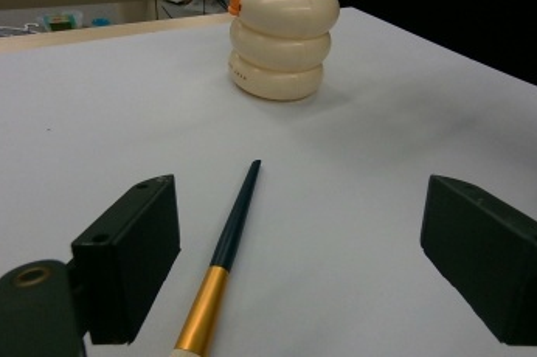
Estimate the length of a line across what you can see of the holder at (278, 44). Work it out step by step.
Actual span: about 9.6 cm
Opposite edges: (232, 42), (329, 42)
Span in the image = 329 - 232 = 97 px
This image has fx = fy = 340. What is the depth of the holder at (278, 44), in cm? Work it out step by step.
Distance from the camera = focal length * actual span / span in the image = 340 * 9.6 / 97 = 33.6 cm
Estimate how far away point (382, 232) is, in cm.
24.1
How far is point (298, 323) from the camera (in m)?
0.18
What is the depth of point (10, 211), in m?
0.21
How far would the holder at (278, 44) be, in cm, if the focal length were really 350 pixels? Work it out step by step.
Distance from the camera = focal length * actual span / span in the image = 350 * 9.6 / 97 = 34.6 cm
